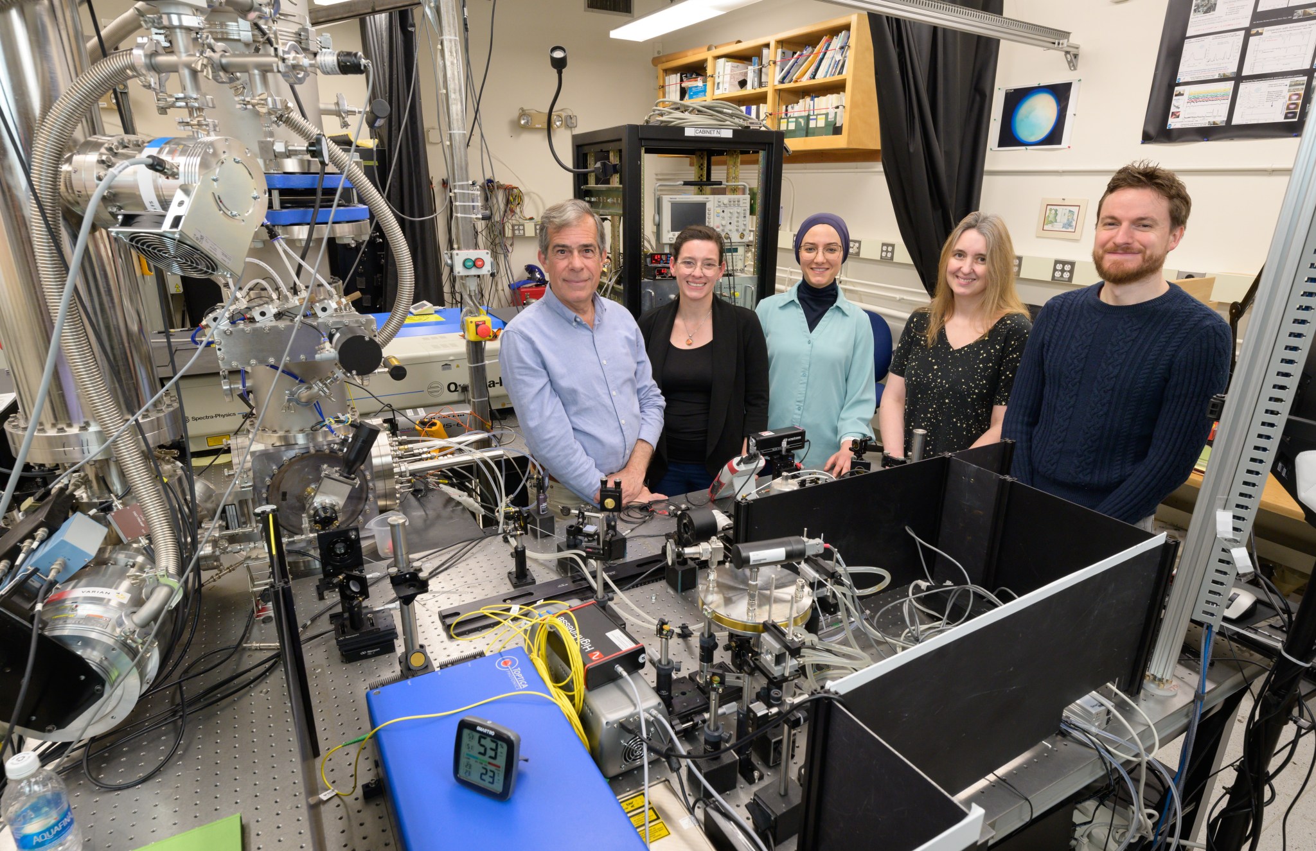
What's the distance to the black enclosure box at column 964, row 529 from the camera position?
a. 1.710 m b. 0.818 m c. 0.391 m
a. 1.710 m
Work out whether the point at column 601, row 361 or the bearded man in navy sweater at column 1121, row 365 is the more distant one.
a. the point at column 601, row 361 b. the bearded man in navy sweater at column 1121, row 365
a. the point at column 601, row 361
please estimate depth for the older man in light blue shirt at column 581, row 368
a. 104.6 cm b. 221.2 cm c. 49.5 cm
b. 221.2 cm
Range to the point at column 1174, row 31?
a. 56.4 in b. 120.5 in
b. 120.5 in
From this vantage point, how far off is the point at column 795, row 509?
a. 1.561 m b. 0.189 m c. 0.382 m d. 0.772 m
a. 1.561 m
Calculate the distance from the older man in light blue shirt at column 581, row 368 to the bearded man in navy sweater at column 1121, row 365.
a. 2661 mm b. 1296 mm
b. 1296 mm
